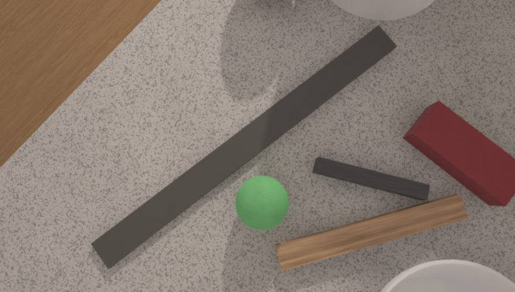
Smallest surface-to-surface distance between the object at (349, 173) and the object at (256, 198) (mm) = 28 mm
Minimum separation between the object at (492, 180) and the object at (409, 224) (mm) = 11 mm
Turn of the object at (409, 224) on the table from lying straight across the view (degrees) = 15°
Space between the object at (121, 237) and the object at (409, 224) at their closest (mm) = 64 mm
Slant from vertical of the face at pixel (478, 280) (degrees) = 23°
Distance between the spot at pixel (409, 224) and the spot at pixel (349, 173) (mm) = 61 mm
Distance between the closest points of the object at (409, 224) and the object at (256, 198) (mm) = 16 mm
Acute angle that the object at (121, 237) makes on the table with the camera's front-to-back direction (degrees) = 52°
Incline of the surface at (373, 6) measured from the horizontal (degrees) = 89°
